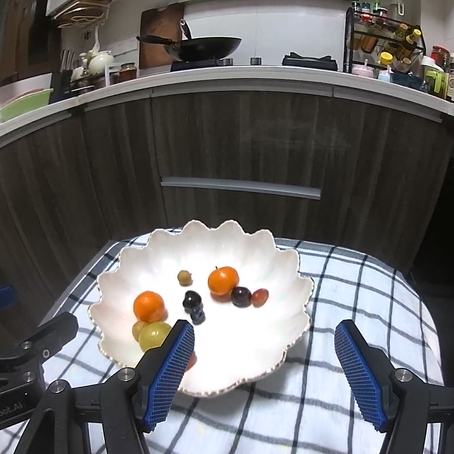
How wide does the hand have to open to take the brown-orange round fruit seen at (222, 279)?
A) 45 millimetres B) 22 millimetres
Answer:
A
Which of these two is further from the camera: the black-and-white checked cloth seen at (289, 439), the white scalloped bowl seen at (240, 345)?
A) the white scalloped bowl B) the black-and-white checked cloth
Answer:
A
